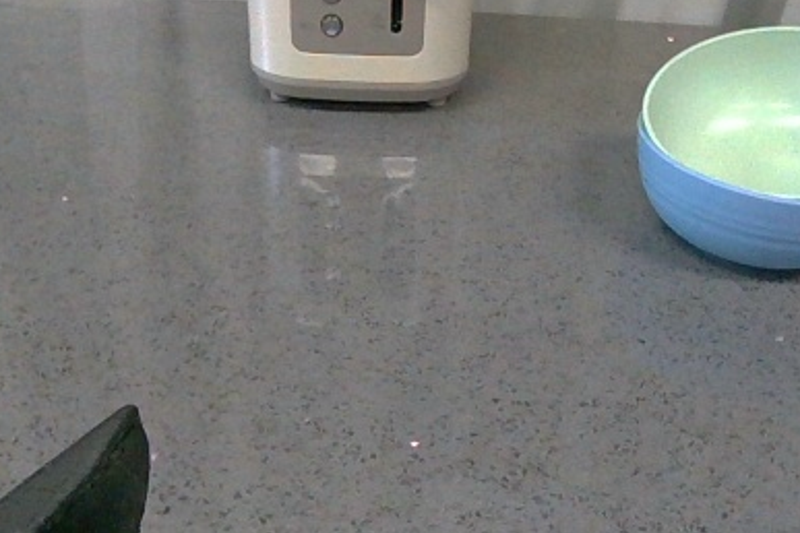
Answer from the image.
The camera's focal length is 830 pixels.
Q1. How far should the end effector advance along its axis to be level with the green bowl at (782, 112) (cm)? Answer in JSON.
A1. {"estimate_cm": 35.7}

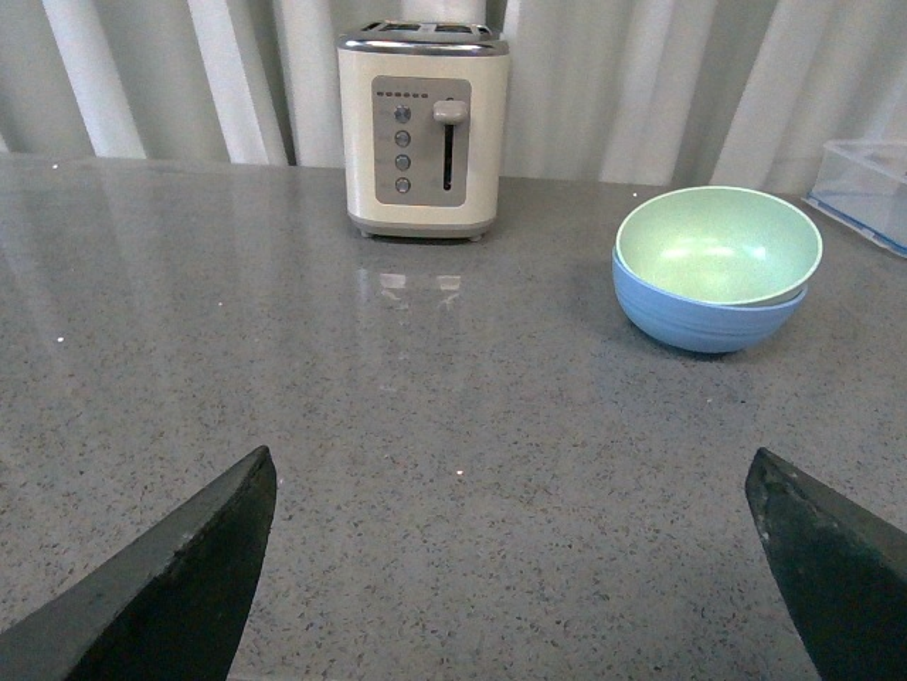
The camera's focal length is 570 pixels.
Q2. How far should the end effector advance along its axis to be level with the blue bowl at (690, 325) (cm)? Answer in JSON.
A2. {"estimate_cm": 25.0}

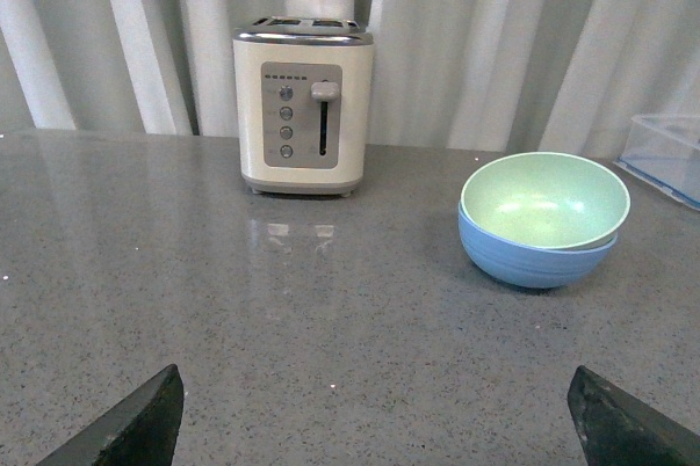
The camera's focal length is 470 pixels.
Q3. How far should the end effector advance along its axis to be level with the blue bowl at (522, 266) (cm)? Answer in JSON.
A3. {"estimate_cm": 25.0}

